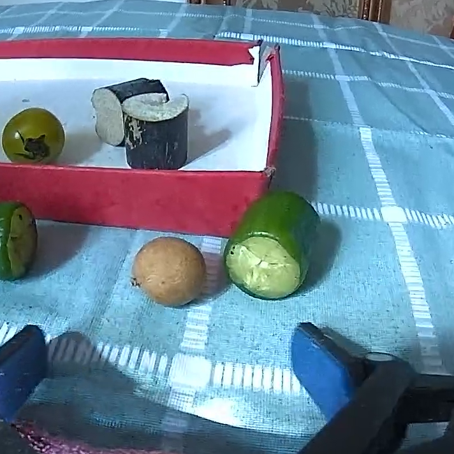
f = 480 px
Consider two statements: the green cut fruit at (x=268, y=251) is to the right of the round brown fruit at (x=168, y=268), and the green cut fruit at (x=268, y=251) is to the left of the round brown fruit at (x=168, y=268). Which statement fails, the second claim or the first claim? Answer: the second claim
Split the photo with one vertical cut so the round brown fruit at (x=168, y=268) and the green cut fruit at (x=268, y=251) land in different parts: is the green cut fruit at (x=268, y=251) in the left or right part? Answer: right
